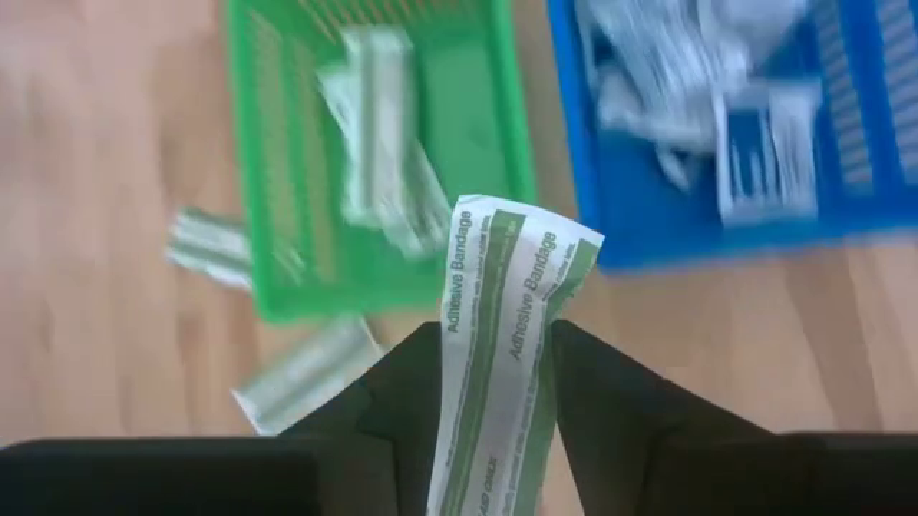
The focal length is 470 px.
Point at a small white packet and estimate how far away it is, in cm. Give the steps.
Pixel: (766, 112)
Edge pixels: (717, 154), (813, 151)
Size in the image = sqrt((813 - 717)^2 + (154 - 151)^2) = 96 px
Real size ≈ 3.5 cm
Distance = focal length * real size / size in the image = 470 * 3.5 / 96 = 17.1 cm
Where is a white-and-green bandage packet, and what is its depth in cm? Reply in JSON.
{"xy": [521, 255], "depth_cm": 10.3}
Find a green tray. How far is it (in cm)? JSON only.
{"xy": [330, 270], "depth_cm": 22.4}
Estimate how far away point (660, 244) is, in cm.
15.8
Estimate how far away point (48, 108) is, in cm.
28.9
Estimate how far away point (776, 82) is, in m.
0.179
